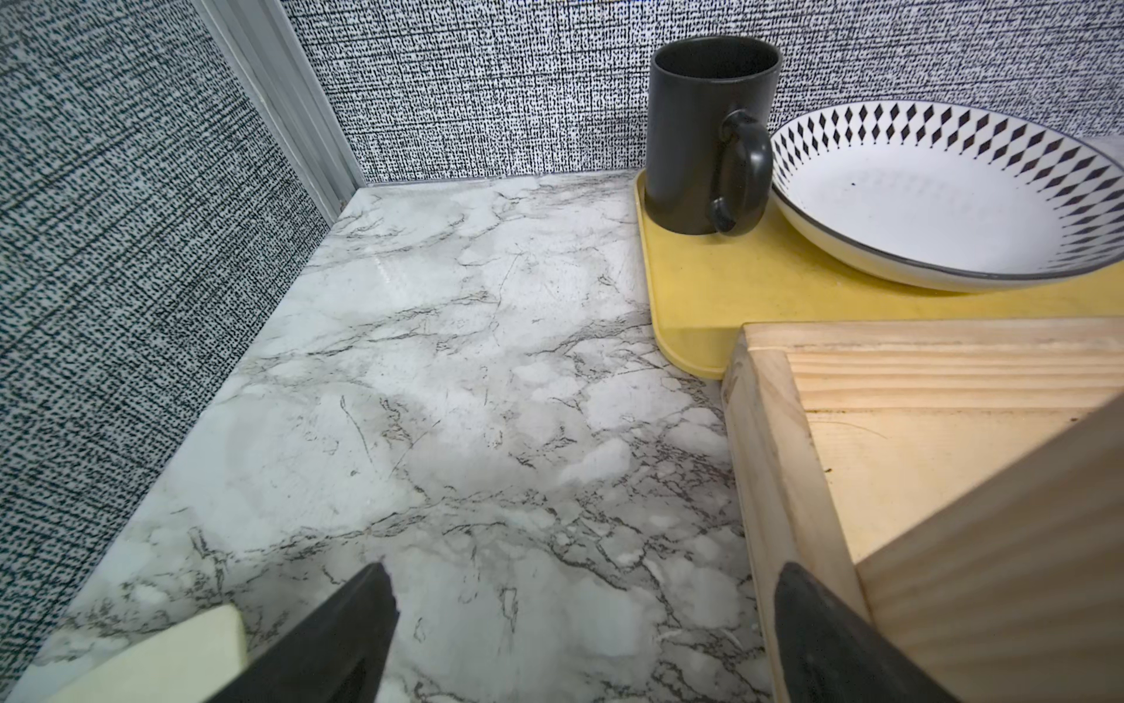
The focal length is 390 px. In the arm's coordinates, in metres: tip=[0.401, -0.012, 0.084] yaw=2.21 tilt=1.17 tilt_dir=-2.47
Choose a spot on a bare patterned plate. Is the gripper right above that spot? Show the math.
Bare patterned plate: at (946, 196)
Spot straight below the gripper: (588, 630)
Error right in the image ≈ 0.262 m
Error up in the image ≈ 0.242 m
Image right, in the arm's axes = (cos(yaw), sin(yaw)) = (cos(2.21), sin(2.21)) = (-0.597, 0.803)
Image up, in the arm's axes = (-sin(yaw), cos(yaw)) = (-0.803, -0.597)
Move = error right × image right + error up × image up = 0.262 × (-0.597, 0.803) + 0.242 × (-0.803, -0.597) = (-0.351, 0.066) m
Goal = tip + move = (0.401, -0.012) + (-0.351, 0.066) = (0.050, 0.054) m
Distance to move = √((-0.351)² + 0.066²) = 0.357 m
Lined up (within 0.02 m)? 0.357 ≥ 0.02, so no
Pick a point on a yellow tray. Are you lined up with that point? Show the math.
Yellow tray: at (758, 276)
Spot straight below the gripper: (588, 630)
Error right in the image ≈ 0.116 m
Error up in the image ≈ 0.181 m
Image right, in the arm's axes = (cos(yaw), sin(yaw)) = (cos(2.21), sin(2.21)) = (-0.597, 0.803)
Image up, in the arm's axes = (-sin(yaw), cos(yaw)) = (-0.803, -0.597)
Move = error right × image right + error up × image up = 0.116 × (-0.597, 0.803) + 0.181 × (-0.803, -0.597) = (-0.215, -0.015) m
Goal = tip + move = (0.401, -0.012) + (-0.215, -0.015) = (0.186, -0.027) m
Distance to move = √((-0.215)² + (-0.015)²) = 0.216 m
Lined up (within 0.02 m)? 0.216 ≥ 0.02, so no
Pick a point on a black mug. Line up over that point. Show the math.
Black mug: at (700, 186)
Spot straight below the gripper: (588, 630)
Error right in the image ≈ 0.081 m
Error up in the image ≈ 0.228 m
Image right, in the arm's axes = (cos(yaw), sin(yaw)) = (cos(2.21), sin(2.21)) = (-0.597, 0.803)
Image up, in the arm's axes = (-sin(yaw), cos(yaw)) = (-0.803, -0.597)
Move = error right × image right + error up × image up = 0.081 × (-0.597, 0.803) + 0.228 × (-0.803, -0.597) = (-0.231, -0.071) m
Goal = tip + move = (0.401, -0.012) + (-0.231, -0.071) = (0.170, -0.083) m
Distance to move = √((-0.231)² + (-0.071)²) = 0.242 m
Lined up to begin with (within 0.02 m)? 0.242 ≥ 0.02, so no
